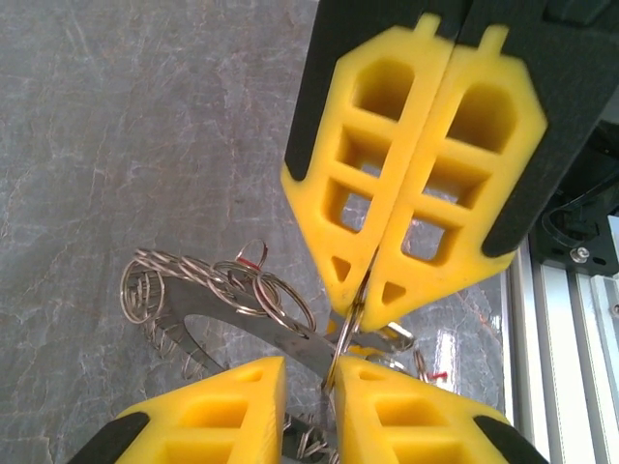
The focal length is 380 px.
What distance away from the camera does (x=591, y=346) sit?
0.939 feet

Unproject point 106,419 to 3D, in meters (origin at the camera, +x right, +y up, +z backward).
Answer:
(-0.124, -0.117, -0.236)

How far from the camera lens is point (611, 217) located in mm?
355

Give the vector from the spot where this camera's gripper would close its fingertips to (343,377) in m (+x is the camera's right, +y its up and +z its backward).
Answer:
(0.007, 0.005, 0.015)

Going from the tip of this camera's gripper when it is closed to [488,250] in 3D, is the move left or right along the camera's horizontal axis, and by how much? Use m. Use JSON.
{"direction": "right", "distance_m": 0.035}

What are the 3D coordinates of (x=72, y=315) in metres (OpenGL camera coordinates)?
(-0.166, -0.059, -0.269)

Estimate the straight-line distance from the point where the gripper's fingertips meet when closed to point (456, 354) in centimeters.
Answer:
21.9

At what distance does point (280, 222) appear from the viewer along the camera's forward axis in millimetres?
324

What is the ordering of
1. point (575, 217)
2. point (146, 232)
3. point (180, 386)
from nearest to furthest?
point (180, 386), point (146, 232), point (575, 217)

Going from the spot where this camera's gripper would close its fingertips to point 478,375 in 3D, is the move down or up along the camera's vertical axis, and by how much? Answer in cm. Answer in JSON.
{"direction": "down", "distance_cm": 6.7}

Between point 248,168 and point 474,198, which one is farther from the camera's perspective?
point 248,168

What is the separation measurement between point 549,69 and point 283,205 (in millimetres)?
279

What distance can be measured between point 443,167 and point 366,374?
4.6 centimetres

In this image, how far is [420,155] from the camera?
2.86 inches

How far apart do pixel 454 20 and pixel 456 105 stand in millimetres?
14

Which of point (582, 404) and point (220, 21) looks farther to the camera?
point (220, 21)

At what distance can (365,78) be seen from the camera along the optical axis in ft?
0.244

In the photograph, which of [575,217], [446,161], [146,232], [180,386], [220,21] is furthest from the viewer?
[220,21]

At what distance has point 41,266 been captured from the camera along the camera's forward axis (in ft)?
0.940

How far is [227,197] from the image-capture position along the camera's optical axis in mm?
334

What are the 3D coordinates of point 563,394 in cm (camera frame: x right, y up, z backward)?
(18.3, -11.5, -26.6)

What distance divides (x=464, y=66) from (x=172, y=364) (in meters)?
0.254

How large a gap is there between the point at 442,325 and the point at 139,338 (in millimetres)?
220

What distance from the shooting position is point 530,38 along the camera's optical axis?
0.060 meters

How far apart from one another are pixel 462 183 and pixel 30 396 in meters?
0.286

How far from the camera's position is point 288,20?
490 millimetres

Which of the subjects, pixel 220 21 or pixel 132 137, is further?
pixel 220 21
